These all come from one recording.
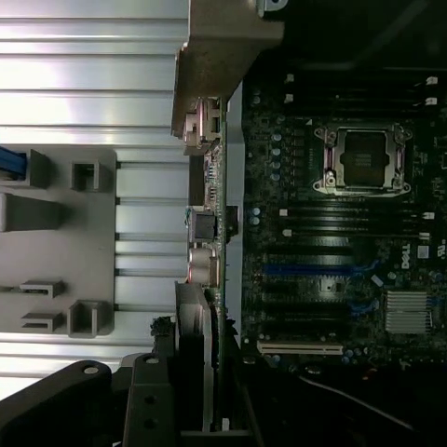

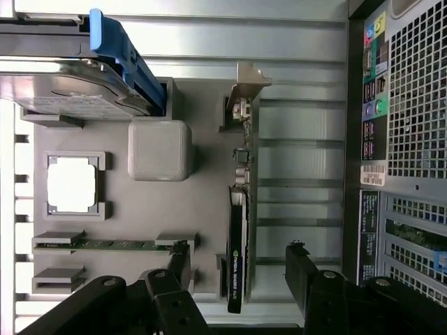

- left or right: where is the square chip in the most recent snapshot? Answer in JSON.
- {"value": "left"}
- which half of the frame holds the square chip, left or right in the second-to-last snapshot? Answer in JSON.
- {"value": "right"}
